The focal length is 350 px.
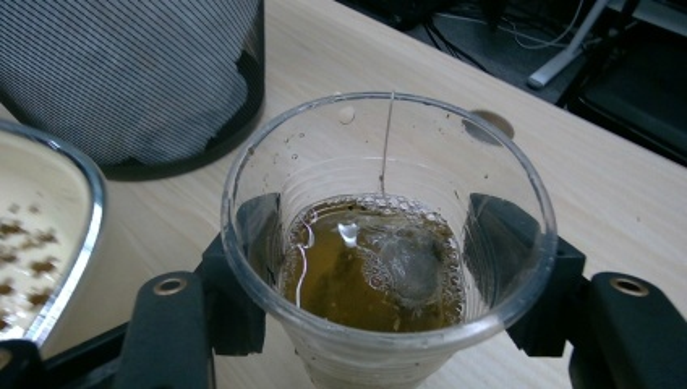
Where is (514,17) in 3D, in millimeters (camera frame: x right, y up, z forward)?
(945, 975, 1926)

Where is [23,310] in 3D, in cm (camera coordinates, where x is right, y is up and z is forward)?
(-9.5, -3.5, 10.4)

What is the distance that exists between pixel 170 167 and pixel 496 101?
318mm

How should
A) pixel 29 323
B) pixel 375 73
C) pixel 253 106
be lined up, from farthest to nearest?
pixel 375 73
pixel 253 106
pixel 29 323

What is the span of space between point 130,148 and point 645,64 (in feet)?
3.65

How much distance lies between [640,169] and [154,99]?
0.41 metres

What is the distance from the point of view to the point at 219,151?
0.917ft

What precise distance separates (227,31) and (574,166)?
309 mm

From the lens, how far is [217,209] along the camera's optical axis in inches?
10.04

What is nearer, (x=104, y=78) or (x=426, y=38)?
(x=104, y=78)

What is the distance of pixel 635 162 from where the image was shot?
326 millimetres

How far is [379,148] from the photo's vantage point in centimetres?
11.9

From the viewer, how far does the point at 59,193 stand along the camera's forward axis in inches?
4.58

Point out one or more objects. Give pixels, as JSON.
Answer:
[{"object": "clear plastic cup", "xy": [389, 146]}]

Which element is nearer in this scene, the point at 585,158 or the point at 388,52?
the point at 585,158

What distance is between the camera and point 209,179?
0.892 feet

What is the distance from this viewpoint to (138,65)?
206 mm

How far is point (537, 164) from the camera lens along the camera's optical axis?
0.31 meters
